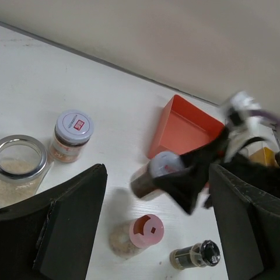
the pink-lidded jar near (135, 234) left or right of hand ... left
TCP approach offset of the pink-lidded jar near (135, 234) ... 2.8 centimetres
